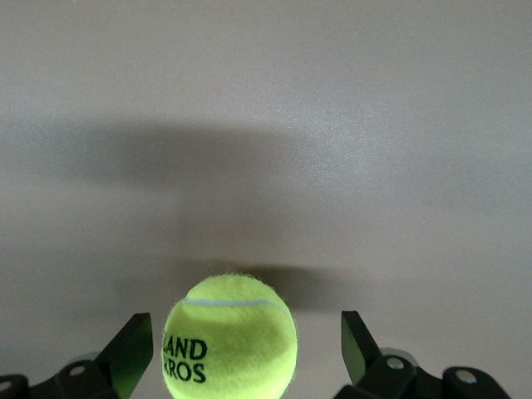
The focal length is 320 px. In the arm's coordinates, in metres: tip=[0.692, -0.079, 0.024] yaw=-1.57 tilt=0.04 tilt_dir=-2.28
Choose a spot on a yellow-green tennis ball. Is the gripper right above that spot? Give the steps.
Yellow-green tennis ball: at (229, 337)
Spot straight below the gripper: (246, 317)
Offset right in the picture ≈ -0.006 m
Offset up in the picture ≈ 0.008 m (measured parallel to the ground, though from here the point appears below the landing spot)
Picture right, in the arm's axes = (cos(yaw), sin(yaw)) = (cos(-1.57), sin(-1.57)) = (0.001, -1.000)
Picture up, in the arm's axes = (-sin(yaw), cos(yaw)) = (1.000, 0.001)
Move = offset right × picture right + offset up × picture up = -0.006 × (0.001, -1.000) + 0.008 × (1.000, 0.001) = (0.008, 0.006) m
Target = tip + move = (0.692, -0.079) + (0.008, 0.006) = (0.700, -0.073) m
Length of the move = √(0.008² + 0.006²) = 0.010 m
Lined up (within 0.02 m)? 0.010 < 0.02, so yes
